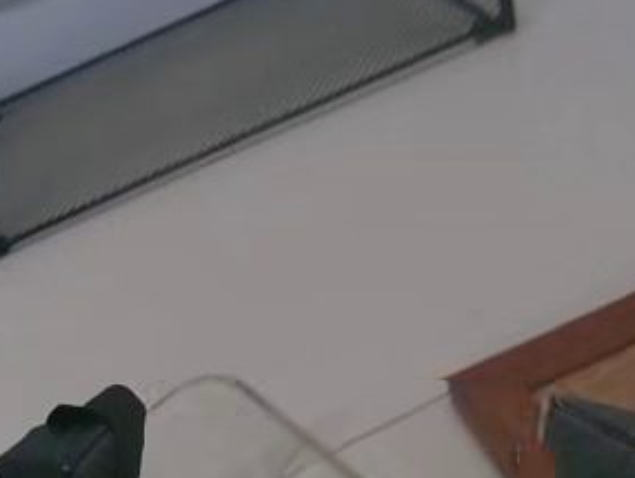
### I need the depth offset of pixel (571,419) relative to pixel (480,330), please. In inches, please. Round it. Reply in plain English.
Depth difference is -8 inches.

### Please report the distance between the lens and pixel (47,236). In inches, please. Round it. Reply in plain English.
18 inches.

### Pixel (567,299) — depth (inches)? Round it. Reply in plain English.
Somewhere near 12 inches.

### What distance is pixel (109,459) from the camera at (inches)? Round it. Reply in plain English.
3 inches, roughly.

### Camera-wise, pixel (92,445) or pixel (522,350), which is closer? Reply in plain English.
Pixel (92,445) is closer to the camera.

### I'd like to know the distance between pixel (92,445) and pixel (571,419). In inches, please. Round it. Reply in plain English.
approx 2 inches

